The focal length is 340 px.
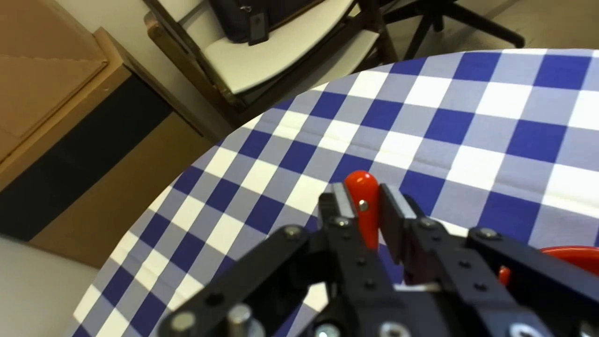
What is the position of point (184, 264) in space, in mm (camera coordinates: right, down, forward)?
(-154, 130, 461)

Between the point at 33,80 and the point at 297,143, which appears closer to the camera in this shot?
the point at 297,143

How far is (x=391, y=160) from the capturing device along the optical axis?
15.67 inches

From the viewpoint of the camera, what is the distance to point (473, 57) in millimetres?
419

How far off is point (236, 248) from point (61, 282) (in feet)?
2.704

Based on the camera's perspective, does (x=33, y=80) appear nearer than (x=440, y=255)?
No

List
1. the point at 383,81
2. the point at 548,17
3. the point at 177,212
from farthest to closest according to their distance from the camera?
1. the point at 548,17
2. the point at 177,212
3. the point at 383,81

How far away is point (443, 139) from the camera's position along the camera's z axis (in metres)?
0.383

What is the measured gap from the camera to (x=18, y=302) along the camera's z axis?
2.656ft

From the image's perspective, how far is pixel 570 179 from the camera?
0.307m

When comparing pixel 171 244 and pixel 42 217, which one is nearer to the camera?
pixel 171 244

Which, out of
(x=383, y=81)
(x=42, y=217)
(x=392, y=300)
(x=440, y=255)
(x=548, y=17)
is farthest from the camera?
(x=548, y=17)

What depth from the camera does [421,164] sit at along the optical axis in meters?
0.379

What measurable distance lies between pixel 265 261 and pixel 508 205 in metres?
0.298

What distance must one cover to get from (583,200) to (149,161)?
0.997 metres

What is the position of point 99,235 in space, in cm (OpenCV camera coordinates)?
(-61.1, 20.6, 105.3)

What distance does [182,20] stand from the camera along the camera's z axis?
3.657ft

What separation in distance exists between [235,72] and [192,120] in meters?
0.238

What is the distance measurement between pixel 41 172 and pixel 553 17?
5.827 feet

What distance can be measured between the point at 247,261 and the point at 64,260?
48.12 inches

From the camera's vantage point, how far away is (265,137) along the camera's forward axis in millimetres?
513

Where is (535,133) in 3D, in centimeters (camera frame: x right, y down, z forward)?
(23.5, -3.4, 34.1)

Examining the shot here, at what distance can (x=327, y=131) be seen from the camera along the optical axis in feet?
1.526
